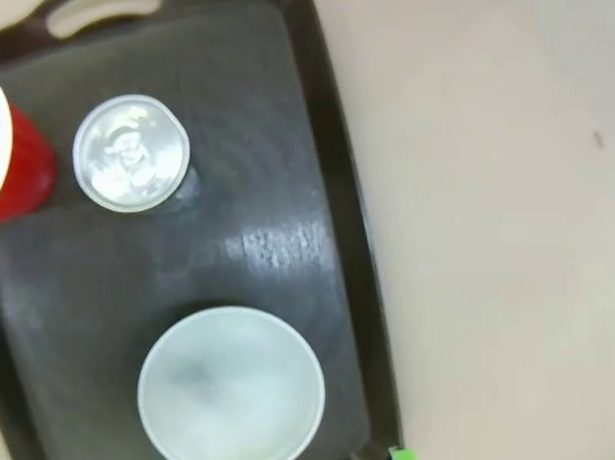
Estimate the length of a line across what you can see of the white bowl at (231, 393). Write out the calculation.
True size ≈ 13.4 cm
Edge pixels: (138, 394), (324, 394)
Apparent size = 324 - 138 = 186 px
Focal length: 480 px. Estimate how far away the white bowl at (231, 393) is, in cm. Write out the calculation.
Depth = focal length × true size / apparent size = 480 × 13.4 / 186 = 34.6 cm
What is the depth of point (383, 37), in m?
0.322
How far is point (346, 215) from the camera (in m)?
0.322
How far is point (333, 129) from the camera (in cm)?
31.0
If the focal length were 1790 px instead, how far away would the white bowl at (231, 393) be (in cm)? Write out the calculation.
Depth = focal length × true size / apparent size = 1790 × 13.4 / 186 = 129.0 cm
